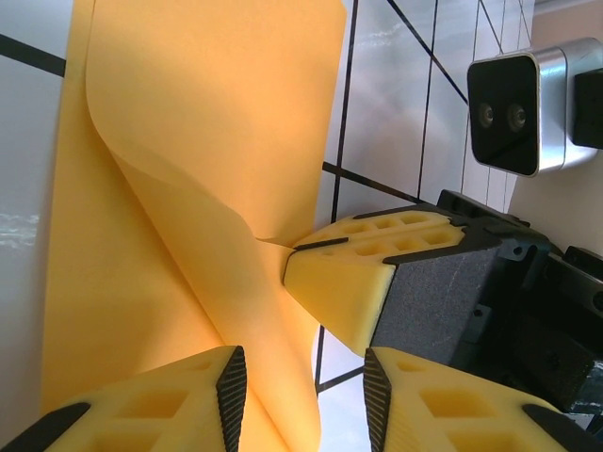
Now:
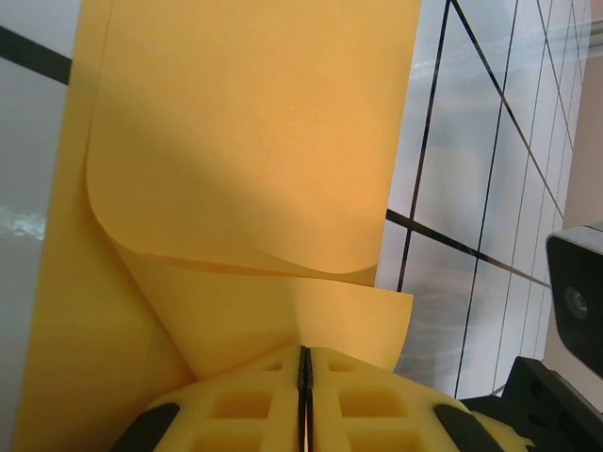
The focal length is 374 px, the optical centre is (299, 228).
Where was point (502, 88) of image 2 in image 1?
[431, 48]
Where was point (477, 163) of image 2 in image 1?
[408, 117]
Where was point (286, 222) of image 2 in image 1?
[211, 165]
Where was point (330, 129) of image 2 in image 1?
[244, 87]
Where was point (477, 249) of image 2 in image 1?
[416, 196]
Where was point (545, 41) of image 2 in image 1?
[479, 1]
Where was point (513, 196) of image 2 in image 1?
[454, 148]
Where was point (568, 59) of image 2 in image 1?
[509, 17]
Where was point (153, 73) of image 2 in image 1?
[76, 46]
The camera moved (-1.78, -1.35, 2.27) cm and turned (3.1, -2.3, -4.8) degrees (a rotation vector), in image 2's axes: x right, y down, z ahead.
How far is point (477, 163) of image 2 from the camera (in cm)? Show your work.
Match in image 1: (408, 117)
Lens distortion: small
Corrected for the turn = (408, 117) rotated by (-3.1, 2.3, 4.8) degrees = (431, 147)
Disparity in x = 431 - 477 = -46 px
Pixels from centre = 431 - 299 = 132 px
Depth = (focal length × move right - pixels from centre × move ahead) / disparity = (374 × (-1.78) - 132 × 2.27) / (-46) = (-665.72 - 299.64) / (-46) = -965.36 / (-46) = 21.0 cm
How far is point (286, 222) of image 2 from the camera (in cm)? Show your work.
Match in image 1: (211, 165)
Lens distortion: small
Corrected for the turn = (211, 165) rotated by (-3.1, 2.3, 4.8) degrees = (232, 180)
Disparity in x = 232 - 286 = -54 px
Pixels from centre = 232 - 299 = -67 px
Depth = (focal length × move right - pixels from centre × move ahead) / disparity = (374 × (-1.78) - (-67) × 2.27) / (-54) = (-665.72 - (-152.09)) / (-54) = -513.63 / (-54) = 9.5 cm
